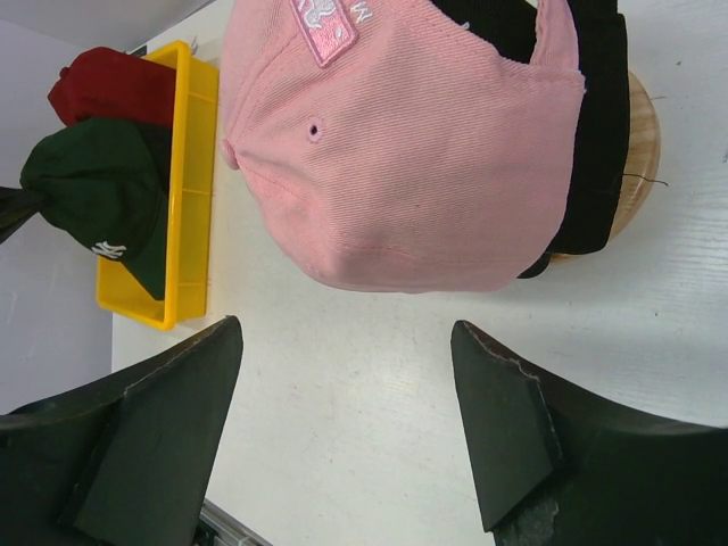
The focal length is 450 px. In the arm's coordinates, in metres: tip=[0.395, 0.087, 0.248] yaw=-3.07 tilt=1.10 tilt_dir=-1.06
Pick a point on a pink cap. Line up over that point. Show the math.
Pink cap: pixel (403, 154)
Spot straight below the gripper: (558, 316)
Gap right in the picture ≈ 0.019 m, after correcting for the viewing angle (in raw pixels, the point is left of the landing spot)
Gap up in the picture ≈ 0.057 m
Picture right, in the arm's axes = (cos(yaw), sin(yaw)) = (cos(-3.07), sin(-3.07)) = (-0.997, -0.072)
Picture up, in the arm's axes = (-sin(yaw), cos(yaw)) = (0.072, -0.997)
Move = gap right × picture right + gap up × picture up = 0.019 × (-0.997, -0.072) + 0.057 × (0.072, -0.997) = (-0.015, -0.058) m
Goal = tip + move = (0.395, 0.087) + (-0.015, -0.058) = (0.380, 0.029) m
Length of the move = √((-0.015)² + (-0.058)²) = 0.060 m
Already lined up (within 0.02 m)? 0.060 ≥ 0.02, so no
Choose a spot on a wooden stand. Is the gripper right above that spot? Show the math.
Wooden stand: pixel (643, 156)
Spot straight below the gripper: (558, 316)
Gap right in the picture ≈ 0.059 m
Gap up in the picture ≈ 0.103 m
Picture right, in the arm's axes = (cos(yaw), sin(yaw)) = (cos(-3.07), sin(-3.07)) = (-0.997, -0.072)
Picture up, in the arm's axes = (-sin(yaw), cos(yaw)) = (0.072, -0.997)
Move = gap right × picture right + gap up × picture up = 0.059 × (-0.997, -0.072) + 0.103 × (0.072, -0.997) = (-0.051, -0.107) m
Goal = tip + move = (0.395, 0.087) + (-0.051, -0.107) = (0.344, -0.020) m
Length of the move = √((-0.051)² + (-0.107)²) = 0.119 m
Lined up (within 0.02 m)? 0.119 ≥ 0.02, so no
